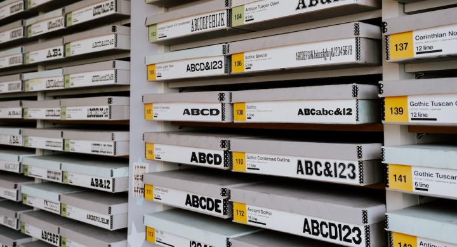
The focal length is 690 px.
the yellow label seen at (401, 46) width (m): 0.05
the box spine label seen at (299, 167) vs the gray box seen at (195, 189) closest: box spine label
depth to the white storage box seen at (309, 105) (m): 1.64
